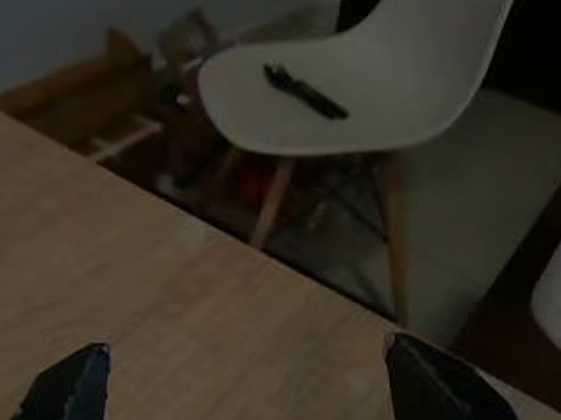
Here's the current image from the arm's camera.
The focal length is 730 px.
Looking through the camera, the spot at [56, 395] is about 8.5 cm away.
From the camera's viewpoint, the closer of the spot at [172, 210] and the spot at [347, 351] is the spot at [347, 351].
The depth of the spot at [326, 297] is 32.1 cm.
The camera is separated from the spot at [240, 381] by 27.2 cm.
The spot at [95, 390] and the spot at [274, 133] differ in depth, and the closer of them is the spot at [95, 390].
